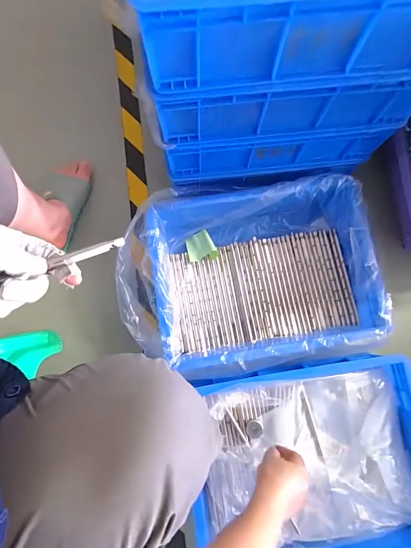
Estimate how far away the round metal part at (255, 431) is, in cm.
53.5
